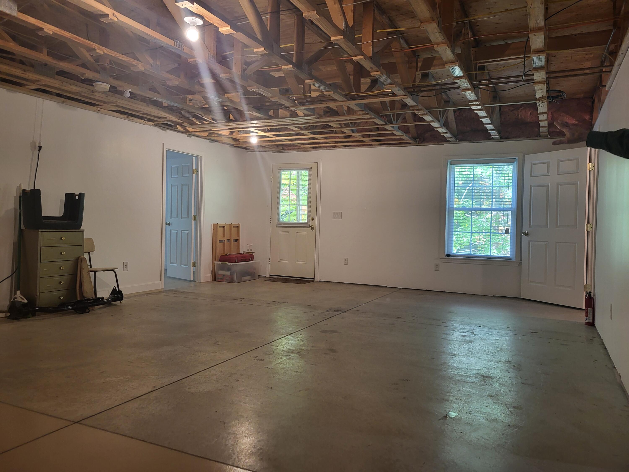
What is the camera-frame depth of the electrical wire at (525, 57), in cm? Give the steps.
Opposite edges: (527, 38), (522, 81)
True size across the line of sight ≈ 33.9 cm
Size in pixels = √((527 - 522)² + (81 - 38)²) = 43 px
Focal length ≈ 470 px
Distance from the camera = focal length · true size / size in pixels = 470 · 33.9 / 43 = 370.5 cm
